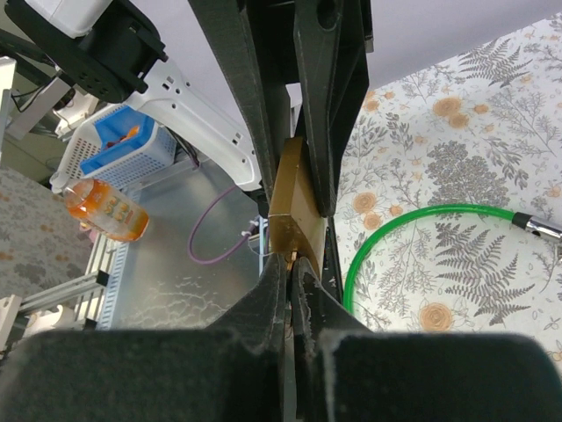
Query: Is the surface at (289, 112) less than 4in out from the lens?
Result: No.
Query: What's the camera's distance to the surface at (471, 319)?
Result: I'd estimate 44.5cm.
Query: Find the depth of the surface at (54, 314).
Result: I'd say 83.6cm.
